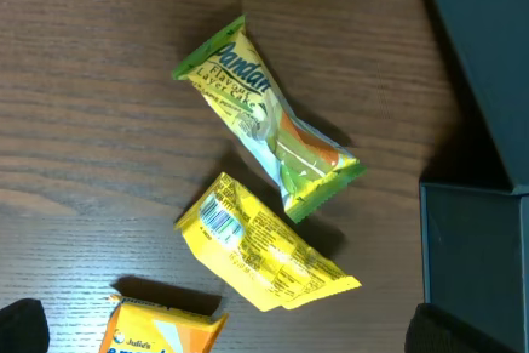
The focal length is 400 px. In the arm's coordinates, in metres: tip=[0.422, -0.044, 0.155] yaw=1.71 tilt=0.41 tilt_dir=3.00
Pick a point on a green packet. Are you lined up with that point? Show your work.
Green packet: pixel (309, 164)
Spot straight below the gripper: (193, 224)
Offset right in the image: about 0.066 m
Offset up in the image: about 0.036 m
Image right, in the arm's axes = (cos(yaw), sin(yaw)) = (cos(1.71), sin(1.71)) = (-0.139, 0.990)
Image up, in the arm's axes = (-sin(yaw), cos(yaw)) = (-0.990, -0.139)
Move = offset right * image right + offset up * image up = 0.066 * (-0.139, 0.990) + 0.036 * (-0.990, -0.139) = (-0.045, 0.060) m
Target = tip + move = (0.422, -0.044) + (-0.045, 0.060) = (0.377, 0.016) m
Length of the move = sqrt((-0.045)^2 + 0.060^2) = 0.075 m
Lined up (within 0.02 m)? 0.075 >= 0.02, so no
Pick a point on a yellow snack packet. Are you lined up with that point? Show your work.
Yellow snack packet: pixel (243, 243)
Spot straight below the gripper: (193, 224)
Offset right in the image: about 0.029 m
Offset up in the image: about -0.010 m
Image right, in the arm's axes = (cos(yaw), sin(yaw)) = (cos(1.71), sin(1.71)) = (-0.139, 0.990)
Image up, in the arm's axes = (-sin(yaw), cos(yaw)) = (-0.990, -0.139)
Move = offset right * image right + offset up * image up = 0.029 * (-0.139, 0.990) + (-0.010) * (-0.990, -0.139) = (0.006, 0.030) m
Target = tip + move = (0.422, -0.044) + (0.006, 0.030) = (0.428, -0.014) m
Length of the move = sqrt(0.006^2 + 0.030^2) = 0.031 m
Lined up (within 0.02 m)? 0.031 >= 0.02, so no
